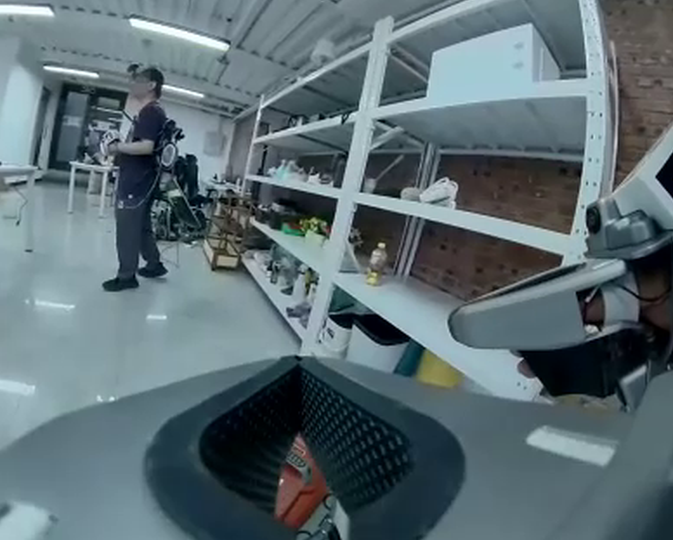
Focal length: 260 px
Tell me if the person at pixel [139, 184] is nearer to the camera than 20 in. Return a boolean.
false

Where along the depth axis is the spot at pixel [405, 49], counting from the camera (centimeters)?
~109.9 cm

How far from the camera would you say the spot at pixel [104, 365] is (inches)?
~37.4 in

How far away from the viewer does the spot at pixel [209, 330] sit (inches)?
~60.9 in

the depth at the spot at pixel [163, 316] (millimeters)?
~1496 mm

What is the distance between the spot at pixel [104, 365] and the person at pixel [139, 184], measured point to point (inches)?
~45.3 in

